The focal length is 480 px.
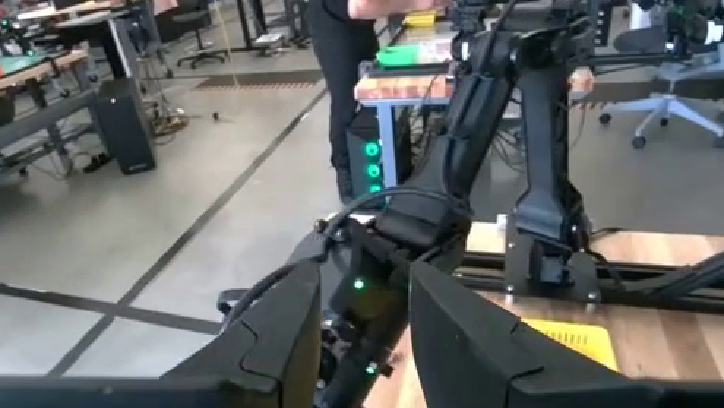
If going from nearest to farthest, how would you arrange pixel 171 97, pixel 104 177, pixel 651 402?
pixel 651 402, pixel 104 177, pixel 171 97

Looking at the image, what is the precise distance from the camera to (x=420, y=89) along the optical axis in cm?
167.6

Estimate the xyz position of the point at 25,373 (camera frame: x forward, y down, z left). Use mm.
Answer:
(1816, 694, 1374)

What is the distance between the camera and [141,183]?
10.710 ft

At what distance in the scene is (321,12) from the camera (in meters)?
1.892

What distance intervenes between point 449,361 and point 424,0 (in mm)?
2065

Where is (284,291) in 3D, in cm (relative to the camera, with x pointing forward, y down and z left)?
(8.5, 1.6, 1.4)

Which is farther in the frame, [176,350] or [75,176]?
[75,176]

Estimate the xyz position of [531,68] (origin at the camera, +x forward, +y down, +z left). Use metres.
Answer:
(0.451, -0.126, -0.157)

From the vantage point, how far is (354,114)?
91.73 inches

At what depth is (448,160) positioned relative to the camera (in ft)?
1.389

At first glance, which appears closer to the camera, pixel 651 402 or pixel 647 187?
pixel 651 402

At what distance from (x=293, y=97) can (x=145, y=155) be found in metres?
1.592

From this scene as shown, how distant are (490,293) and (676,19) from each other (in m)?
1.341

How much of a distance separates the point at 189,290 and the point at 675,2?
2.177 m

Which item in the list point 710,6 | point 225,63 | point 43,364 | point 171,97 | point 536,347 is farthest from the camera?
point 225,63

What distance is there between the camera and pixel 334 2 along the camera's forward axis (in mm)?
1838

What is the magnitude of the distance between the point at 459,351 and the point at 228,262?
7.822 ft

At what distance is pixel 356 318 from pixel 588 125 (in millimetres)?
3306

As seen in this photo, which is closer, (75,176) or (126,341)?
(126,341)

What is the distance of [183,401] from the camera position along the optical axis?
33mm

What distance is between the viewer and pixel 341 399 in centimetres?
37.3

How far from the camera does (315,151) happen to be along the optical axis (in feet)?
11.087
